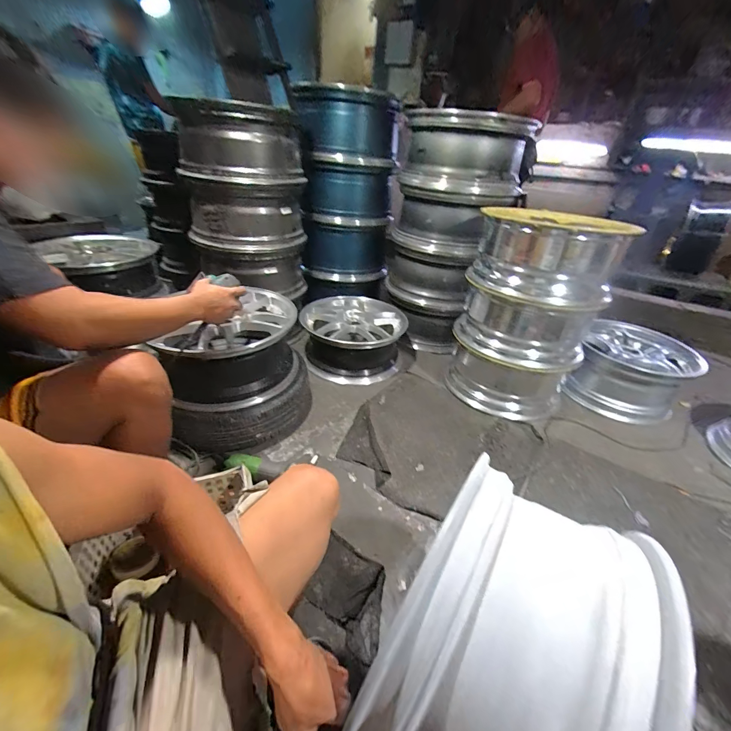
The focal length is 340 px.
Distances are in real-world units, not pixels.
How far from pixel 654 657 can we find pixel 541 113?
7.372 ft

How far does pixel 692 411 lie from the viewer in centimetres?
134.6

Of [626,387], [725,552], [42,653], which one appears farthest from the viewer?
[626,387]

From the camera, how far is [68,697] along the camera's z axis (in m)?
0.226

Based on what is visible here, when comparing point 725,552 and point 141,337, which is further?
point 725,552

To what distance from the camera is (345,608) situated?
69.7 cm

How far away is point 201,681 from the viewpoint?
1.118 ft

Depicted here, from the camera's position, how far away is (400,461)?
103.5 centimetres

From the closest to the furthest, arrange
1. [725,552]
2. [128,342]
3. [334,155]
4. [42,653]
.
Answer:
[42,653] < [128,342] < [725,552] < [334,155]

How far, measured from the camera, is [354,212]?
1.578 meters

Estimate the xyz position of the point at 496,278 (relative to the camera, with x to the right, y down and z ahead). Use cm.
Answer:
(44.7, -29.8, 115.2)

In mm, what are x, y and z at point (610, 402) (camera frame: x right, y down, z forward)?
(945, 143, 1304)

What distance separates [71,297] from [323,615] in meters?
0.736

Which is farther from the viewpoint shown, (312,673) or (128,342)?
(128,342)

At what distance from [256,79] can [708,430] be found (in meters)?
2.840

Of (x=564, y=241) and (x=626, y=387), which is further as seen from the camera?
(x=626, y=387)

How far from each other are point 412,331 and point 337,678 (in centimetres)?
136.7

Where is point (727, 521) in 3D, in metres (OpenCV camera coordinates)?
(0.978, 0.423, 0.912)

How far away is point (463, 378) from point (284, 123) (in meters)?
1.129

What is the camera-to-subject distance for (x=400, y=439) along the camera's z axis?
1116mm

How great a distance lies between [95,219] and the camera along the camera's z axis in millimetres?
2141

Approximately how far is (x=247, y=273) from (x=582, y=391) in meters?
1.427

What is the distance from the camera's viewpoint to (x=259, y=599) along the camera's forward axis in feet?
1.173
